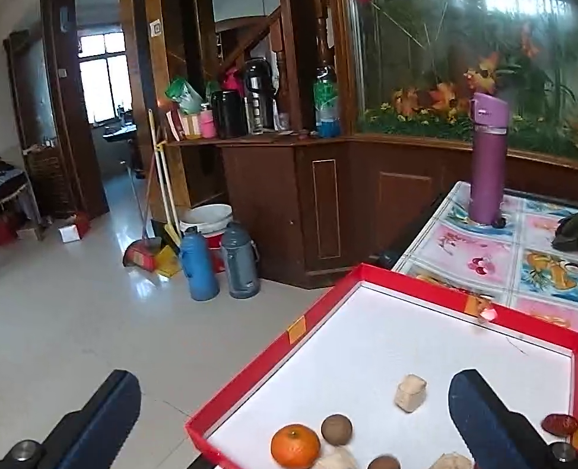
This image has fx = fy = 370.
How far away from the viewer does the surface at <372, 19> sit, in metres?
About 1.329 metres from the camera.
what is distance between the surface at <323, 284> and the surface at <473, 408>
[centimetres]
Best guess: 172.8 centimetres.
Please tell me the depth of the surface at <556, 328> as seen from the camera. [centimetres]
Looks like 27.7 centimetres.
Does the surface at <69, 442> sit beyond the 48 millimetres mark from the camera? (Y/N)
Y
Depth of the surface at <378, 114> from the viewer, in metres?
Looks like 1.494 metres.
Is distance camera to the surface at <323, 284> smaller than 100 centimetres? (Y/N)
N
